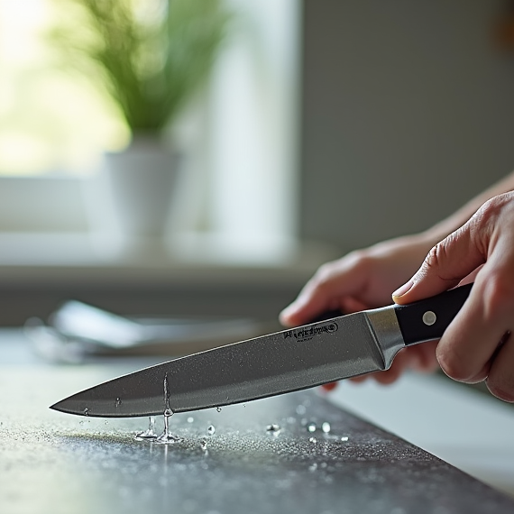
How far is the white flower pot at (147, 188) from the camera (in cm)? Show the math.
Opposite edges: (144, 138), (144, 238)
Real size ≈ 20.9 cm
Size in pixels = 238 − 138 = 100 px
Focal length ≈ 1080 px
Depth = focal length × real size / size in pixels = 1080 × 20.9 / 100 = 225.7 cm
